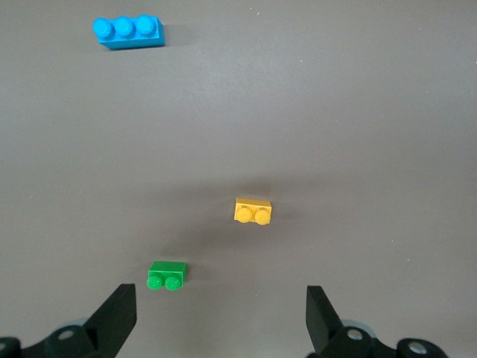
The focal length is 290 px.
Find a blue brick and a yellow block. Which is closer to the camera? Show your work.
Blue brick: pixel (128, 30), depth ≈ 42.7 cm
Yellow block: pixel (253, 212), depth ≈ 49.8 cm
Depths: 42.7 < 49.8
Closer: blue brick
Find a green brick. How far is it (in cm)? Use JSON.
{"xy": [168, 274], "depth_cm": 51.8}
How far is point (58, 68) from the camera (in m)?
0.478
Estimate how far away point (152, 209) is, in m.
0.532
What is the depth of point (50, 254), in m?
0.544
